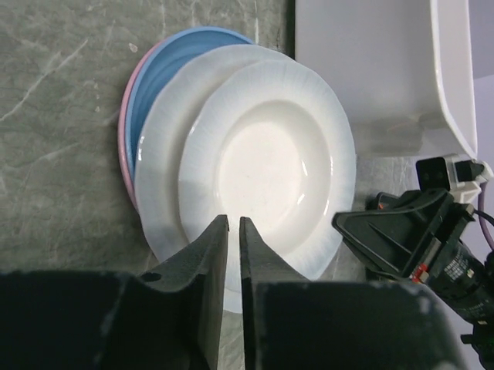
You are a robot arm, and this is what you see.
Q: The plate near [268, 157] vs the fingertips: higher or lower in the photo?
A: Higher
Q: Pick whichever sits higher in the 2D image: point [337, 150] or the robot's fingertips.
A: Point [337, 150]
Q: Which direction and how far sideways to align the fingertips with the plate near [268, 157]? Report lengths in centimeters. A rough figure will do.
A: Right 2 centimetres
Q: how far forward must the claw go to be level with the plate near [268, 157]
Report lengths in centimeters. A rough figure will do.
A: 9 centimetres
